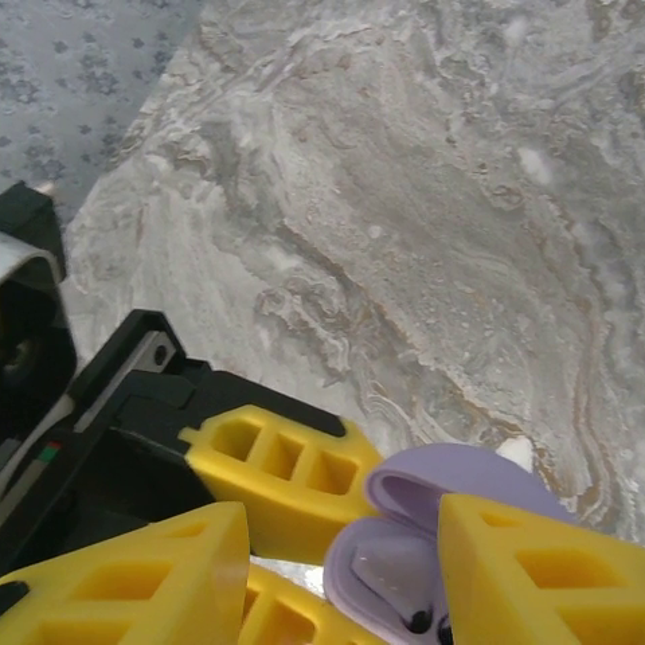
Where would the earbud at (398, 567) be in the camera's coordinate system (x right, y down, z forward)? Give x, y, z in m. 0.012, 0.049, 0.105
